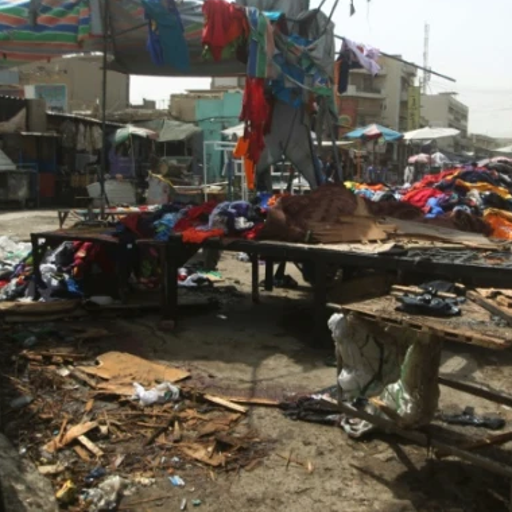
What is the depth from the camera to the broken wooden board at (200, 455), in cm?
383.5
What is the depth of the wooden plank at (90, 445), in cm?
385.7
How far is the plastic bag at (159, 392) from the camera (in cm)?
461.3
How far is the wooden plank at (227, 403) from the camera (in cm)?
457.2
